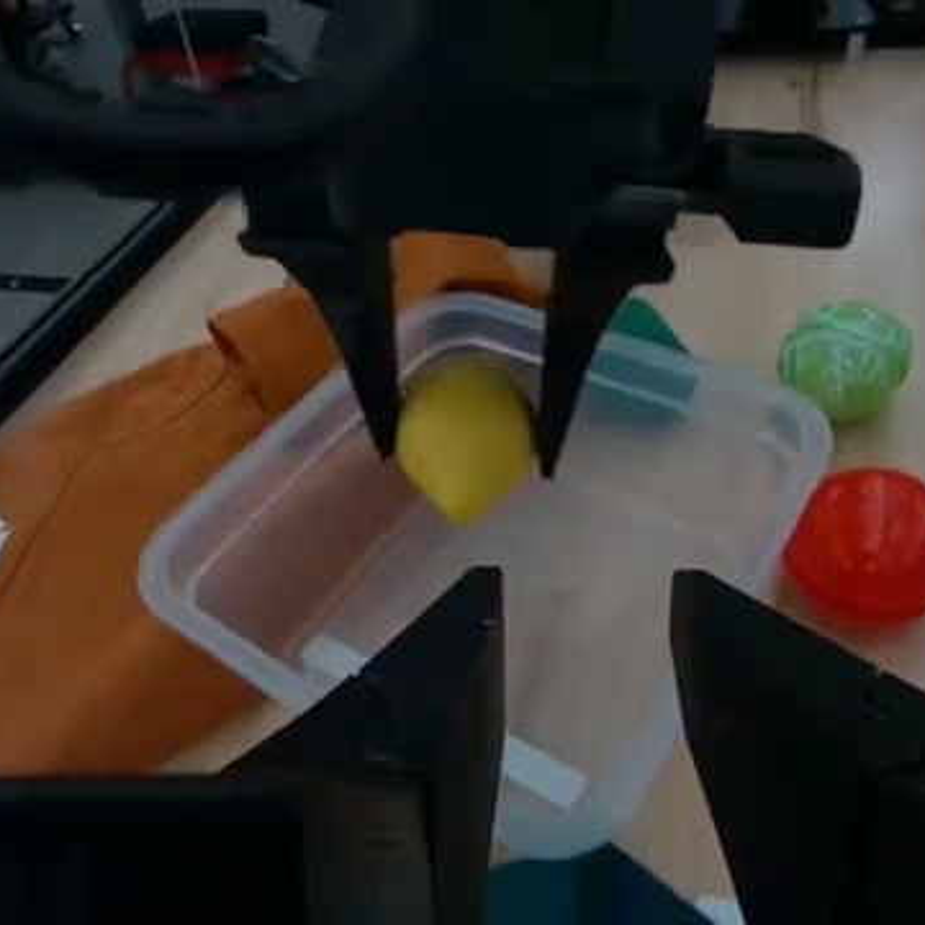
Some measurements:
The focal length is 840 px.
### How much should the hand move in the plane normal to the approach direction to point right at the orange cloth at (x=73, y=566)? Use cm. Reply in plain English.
Aligning the claw with the orange cloth at (x=73, y=566) in the end effector's frame takes 18.9 centimetres left and 9.5 centimetres down.

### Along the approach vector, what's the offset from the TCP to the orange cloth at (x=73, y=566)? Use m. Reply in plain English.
The forward distance from the fingertips along the gripper's axis to the orange cloth at (x=73, y=566) is 0.205 metres.

